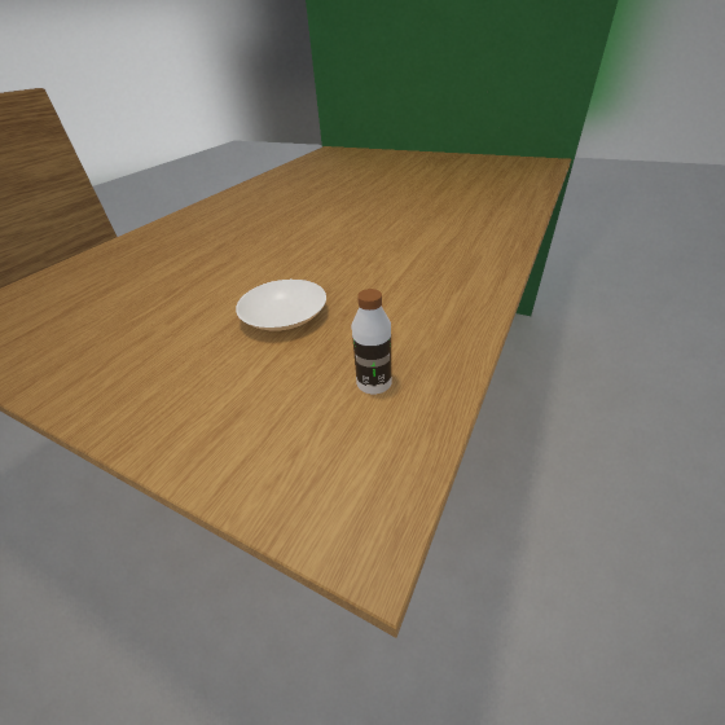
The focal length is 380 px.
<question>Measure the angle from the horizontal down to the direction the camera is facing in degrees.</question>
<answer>41</answer>
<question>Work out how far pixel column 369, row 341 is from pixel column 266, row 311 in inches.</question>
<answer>12.5</answer>
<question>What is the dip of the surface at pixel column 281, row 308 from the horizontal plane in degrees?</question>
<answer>1</answer>
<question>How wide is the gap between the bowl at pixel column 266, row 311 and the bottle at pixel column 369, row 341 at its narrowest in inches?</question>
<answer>5.6</answer>
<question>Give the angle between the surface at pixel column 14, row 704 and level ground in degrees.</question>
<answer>0</answer>
